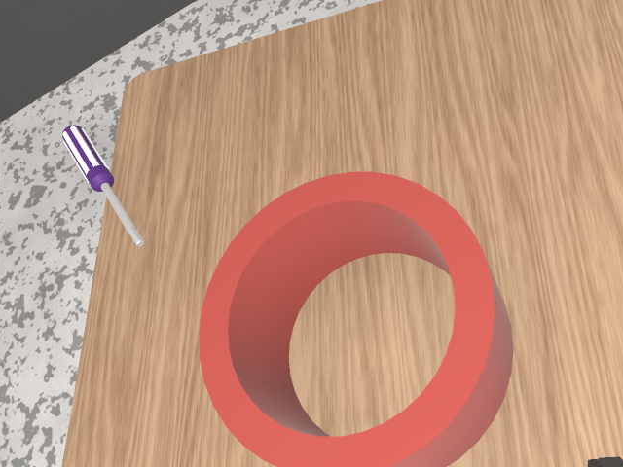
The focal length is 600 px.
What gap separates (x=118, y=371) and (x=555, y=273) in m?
0.190

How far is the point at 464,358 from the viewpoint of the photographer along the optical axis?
0.168 metres

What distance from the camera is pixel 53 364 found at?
0.954ft

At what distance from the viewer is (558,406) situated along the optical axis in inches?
7.75

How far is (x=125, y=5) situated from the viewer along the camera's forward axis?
64.5 cm

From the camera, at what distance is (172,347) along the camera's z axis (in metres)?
0.267

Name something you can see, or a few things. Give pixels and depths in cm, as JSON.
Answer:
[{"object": "screwdriver", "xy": [96, 173], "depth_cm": 31.4}]

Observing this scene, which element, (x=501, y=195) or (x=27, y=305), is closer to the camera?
(x=501, y=195)

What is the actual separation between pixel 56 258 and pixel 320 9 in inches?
7.43

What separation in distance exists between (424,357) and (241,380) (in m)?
0.069

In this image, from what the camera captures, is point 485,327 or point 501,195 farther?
point 501,195

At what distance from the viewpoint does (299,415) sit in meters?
0.219

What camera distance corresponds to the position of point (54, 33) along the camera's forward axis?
64.7 centimetres

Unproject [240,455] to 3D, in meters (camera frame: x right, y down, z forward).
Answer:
(-0.027, 0.086, 0.235)

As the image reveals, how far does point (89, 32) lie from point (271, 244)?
1.784ft

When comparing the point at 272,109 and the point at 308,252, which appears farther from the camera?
the point at 272,109

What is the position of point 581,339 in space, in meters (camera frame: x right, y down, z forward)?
(0.092, 0.036, 0.202)

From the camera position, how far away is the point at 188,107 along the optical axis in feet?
1.064
